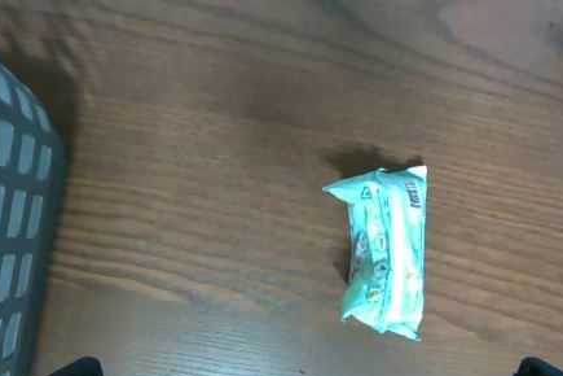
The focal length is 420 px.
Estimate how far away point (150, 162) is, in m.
0.317
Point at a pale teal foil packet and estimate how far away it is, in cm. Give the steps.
Location: (383, 195)
Edges: (375, 171), (375, 328)
Size in pixels = 328 - 171 = 157 px
Physical size ~ 10.7 cm
Distance = focal length * physical size / size in pixels = 420 * 10.7 / 157 = 28.6 cm
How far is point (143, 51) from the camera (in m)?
0.321
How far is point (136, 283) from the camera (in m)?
0.311
